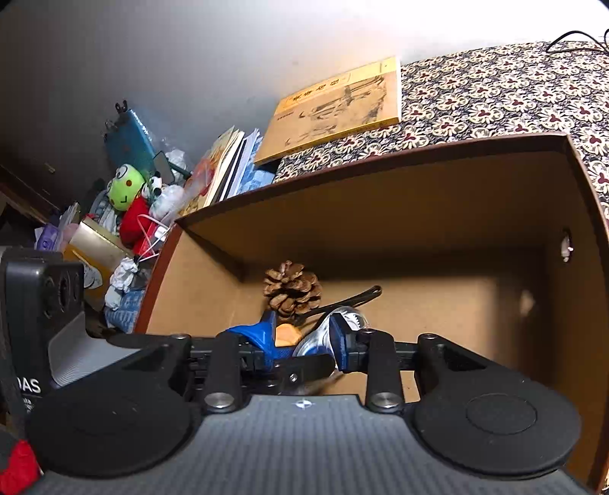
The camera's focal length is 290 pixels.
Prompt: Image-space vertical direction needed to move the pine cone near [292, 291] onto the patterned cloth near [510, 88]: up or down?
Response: up

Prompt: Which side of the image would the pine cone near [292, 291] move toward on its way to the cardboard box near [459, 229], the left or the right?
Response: right

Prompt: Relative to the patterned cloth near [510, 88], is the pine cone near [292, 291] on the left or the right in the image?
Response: left

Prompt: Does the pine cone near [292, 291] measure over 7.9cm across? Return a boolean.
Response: False

